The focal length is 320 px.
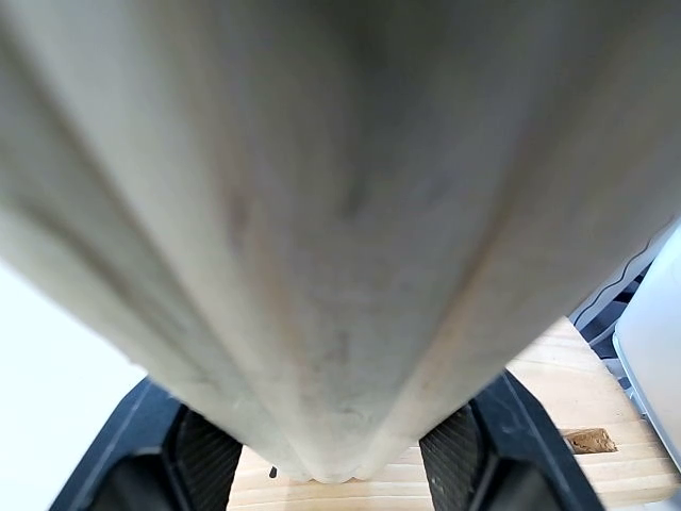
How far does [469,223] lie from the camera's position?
38mm

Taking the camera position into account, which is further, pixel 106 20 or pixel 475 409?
pixel 475 409

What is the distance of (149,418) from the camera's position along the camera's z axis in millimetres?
58

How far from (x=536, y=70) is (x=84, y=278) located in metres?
0.059

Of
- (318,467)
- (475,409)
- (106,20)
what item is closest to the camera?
(106,20)

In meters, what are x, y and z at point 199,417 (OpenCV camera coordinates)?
(-0.027, 0.027, 0.063)

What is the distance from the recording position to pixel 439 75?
0.031 metres

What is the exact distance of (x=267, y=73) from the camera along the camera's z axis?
0.032 meters

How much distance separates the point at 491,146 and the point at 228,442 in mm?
73

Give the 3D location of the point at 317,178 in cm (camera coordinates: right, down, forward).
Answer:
(-0.3, -1.1, 3.6)

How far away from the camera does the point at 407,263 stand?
1.62 inches

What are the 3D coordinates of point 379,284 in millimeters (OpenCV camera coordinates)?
(5, 1, 43)

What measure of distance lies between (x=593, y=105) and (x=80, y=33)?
51mm

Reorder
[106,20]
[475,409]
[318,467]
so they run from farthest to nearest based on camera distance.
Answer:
1. [318,467]
2. [475,409]
3. [106,20]

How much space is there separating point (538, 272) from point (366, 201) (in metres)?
0.026

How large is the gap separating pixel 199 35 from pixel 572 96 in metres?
0.037

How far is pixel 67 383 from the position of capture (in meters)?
0.167

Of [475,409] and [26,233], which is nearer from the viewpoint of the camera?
[26,233]

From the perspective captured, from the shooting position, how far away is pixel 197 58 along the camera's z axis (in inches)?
1.23

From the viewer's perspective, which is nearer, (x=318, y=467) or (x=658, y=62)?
(x=658, y=62)

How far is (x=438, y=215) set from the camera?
0.124 feet

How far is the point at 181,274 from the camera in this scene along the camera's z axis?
0.043 m

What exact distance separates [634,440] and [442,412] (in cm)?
17.0
